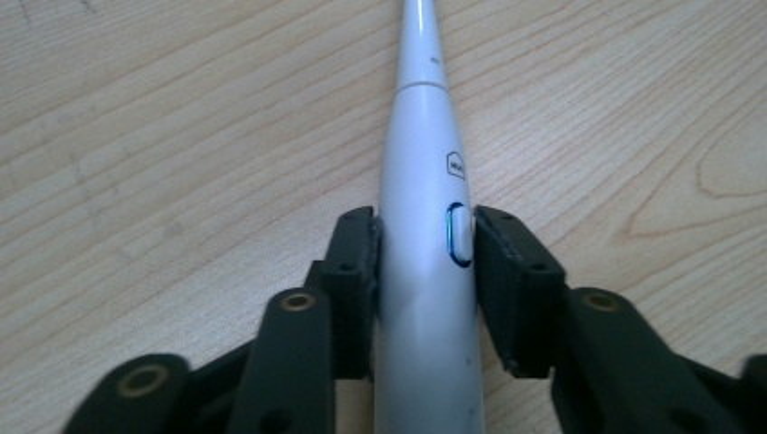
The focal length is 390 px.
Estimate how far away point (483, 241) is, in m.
0.088
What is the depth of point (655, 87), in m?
0.129
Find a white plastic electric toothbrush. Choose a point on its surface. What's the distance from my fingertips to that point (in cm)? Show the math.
Where the fingertips would meet: pixel (417, 243), depth ≈ 11.4 cm
White plastic electric toothbrush: pixel (426, 272), depth ≈ 8.4 cm
Forward = object depth − fingertip depth = 8.4 − 11.4 = -3.0 cm
Right of the fingertips ≈ -0.1 cm
Down from the fingertips ≈ 0.4 cm
Total distance = √(forward² + right² + down²) = √((-3.0)² + (-0.1)² + 0.4²) = 3.0 cm
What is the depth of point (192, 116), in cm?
13.0
